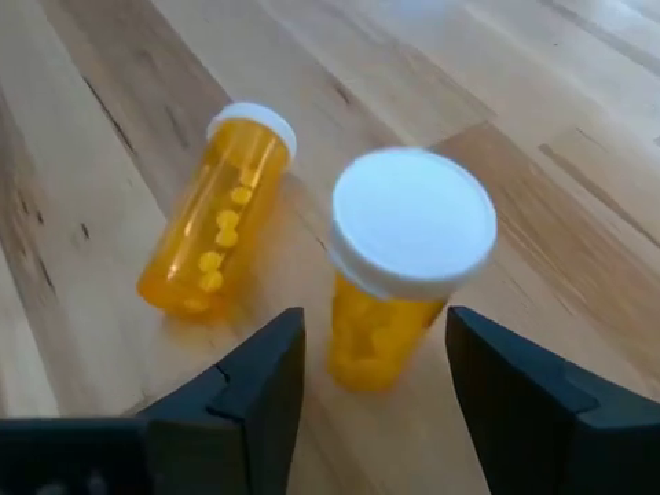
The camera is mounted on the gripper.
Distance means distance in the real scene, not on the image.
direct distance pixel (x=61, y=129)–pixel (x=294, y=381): 0.134 m
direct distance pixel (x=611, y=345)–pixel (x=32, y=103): 0.213 m
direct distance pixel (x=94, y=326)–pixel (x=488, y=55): 0.196 m
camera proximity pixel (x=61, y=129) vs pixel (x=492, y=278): Pixel (x=492, y=278)
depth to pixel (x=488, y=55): 0.206 m
